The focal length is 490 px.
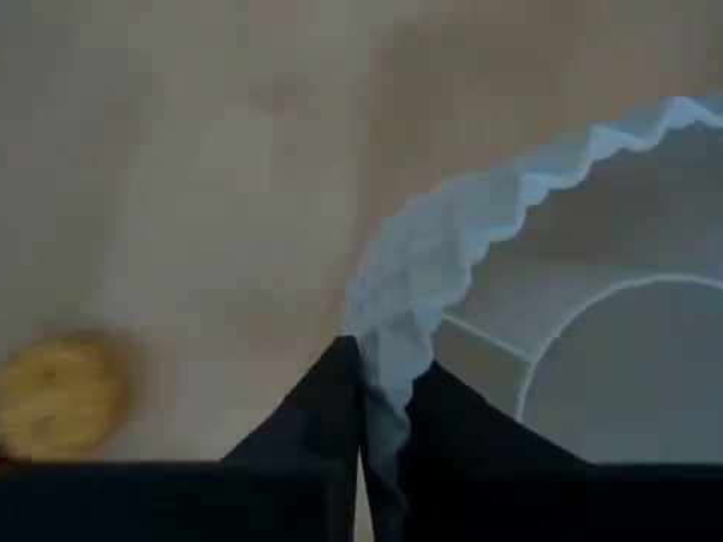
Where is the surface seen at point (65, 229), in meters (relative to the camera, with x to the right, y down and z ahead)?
(-0.163, -0.023, 0.257)

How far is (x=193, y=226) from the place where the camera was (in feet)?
0.866

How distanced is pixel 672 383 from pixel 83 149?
0.284 metres

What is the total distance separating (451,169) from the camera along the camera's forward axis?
0.278 m

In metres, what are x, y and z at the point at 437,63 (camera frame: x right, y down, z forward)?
(0.043, -0.118, 0.282)

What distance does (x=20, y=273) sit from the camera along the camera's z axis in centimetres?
25.5

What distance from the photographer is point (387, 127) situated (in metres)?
0.276

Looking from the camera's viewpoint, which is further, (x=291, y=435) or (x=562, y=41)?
(x=562, y=41)

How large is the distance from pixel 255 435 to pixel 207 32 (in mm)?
270

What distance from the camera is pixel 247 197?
268mm

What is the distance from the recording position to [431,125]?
0.279 meters

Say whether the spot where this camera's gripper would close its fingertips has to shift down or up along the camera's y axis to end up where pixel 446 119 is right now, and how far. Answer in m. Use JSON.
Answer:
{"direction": "up", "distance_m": 0.104}

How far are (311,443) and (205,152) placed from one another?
238 millimetres

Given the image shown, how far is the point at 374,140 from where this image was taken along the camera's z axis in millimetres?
275

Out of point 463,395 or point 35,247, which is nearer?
point 463,395

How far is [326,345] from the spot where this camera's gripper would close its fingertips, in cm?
16.3

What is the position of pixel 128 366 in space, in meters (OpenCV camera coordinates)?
(-0.128, 0.053, 0.260)

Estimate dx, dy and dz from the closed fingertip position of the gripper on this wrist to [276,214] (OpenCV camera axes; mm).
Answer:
(-50, -51, 160)

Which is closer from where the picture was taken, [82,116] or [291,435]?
[291,435]

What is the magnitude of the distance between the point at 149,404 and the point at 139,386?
12mm

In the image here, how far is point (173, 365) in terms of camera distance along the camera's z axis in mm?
261

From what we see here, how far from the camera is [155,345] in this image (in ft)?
0.855

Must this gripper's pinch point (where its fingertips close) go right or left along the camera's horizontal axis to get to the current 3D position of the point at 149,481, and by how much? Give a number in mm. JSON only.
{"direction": "left", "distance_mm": 18}

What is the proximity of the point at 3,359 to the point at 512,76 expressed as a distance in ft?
1.069

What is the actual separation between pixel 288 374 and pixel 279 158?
0.392ft
